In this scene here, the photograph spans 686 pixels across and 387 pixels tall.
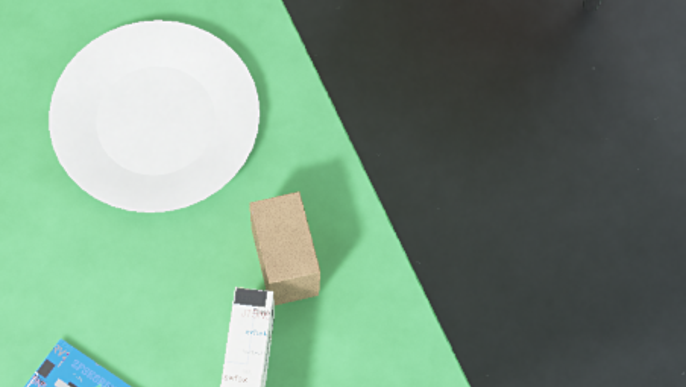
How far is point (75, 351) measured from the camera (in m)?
1.299

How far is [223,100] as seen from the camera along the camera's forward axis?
1.403m

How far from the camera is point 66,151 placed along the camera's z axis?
1365 mm

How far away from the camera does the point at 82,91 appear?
139.7 cm

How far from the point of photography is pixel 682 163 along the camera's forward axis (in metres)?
2.136

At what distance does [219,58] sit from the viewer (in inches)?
55.62

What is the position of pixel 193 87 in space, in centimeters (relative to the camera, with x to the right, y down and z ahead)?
(-16.1, -11.4, 141.2)

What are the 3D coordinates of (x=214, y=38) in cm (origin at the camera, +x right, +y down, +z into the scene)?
(-13.8, -16.7, 141.6)

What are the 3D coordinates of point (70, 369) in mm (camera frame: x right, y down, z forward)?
(-268, 173, 1292)

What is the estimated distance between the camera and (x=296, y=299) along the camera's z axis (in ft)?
4.372

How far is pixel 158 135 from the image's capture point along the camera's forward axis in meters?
1.390

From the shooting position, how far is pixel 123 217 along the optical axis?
136.0 centimetres
